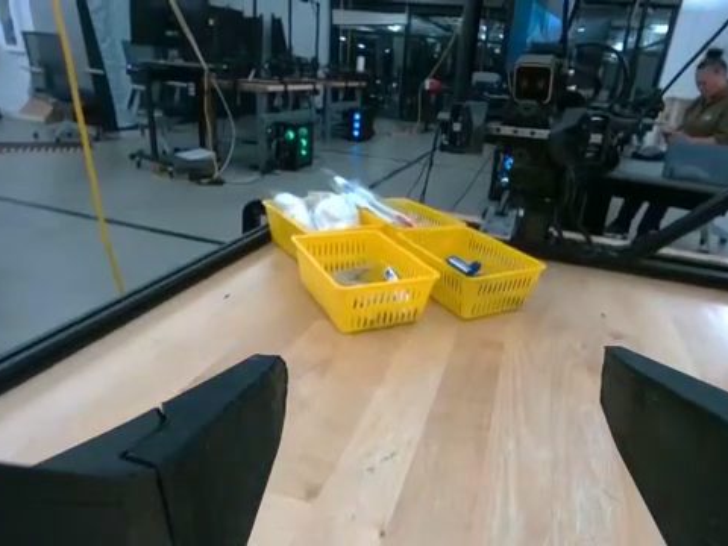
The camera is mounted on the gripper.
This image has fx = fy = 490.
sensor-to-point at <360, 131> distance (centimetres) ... 502
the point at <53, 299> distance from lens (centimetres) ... 228
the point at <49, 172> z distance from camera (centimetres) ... 424
